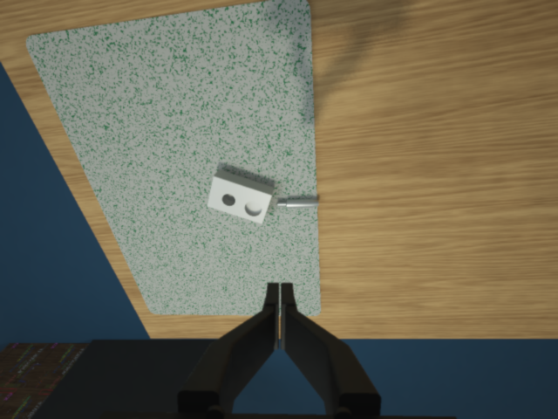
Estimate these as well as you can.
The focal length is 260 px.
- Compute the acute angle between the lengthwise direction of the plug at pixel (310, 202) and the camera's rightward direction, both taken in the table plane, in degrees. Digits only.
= 4
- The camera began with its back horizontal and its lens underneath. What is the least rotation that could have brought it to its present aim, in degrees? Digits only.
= 29
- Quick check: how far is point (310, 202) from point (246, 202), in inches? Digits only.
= 2.7
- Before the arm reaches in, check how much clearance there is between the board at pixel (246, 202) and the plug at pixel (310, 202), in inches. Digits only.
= 0.3
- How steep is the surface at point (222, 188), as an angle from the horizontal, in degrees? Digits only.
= 0
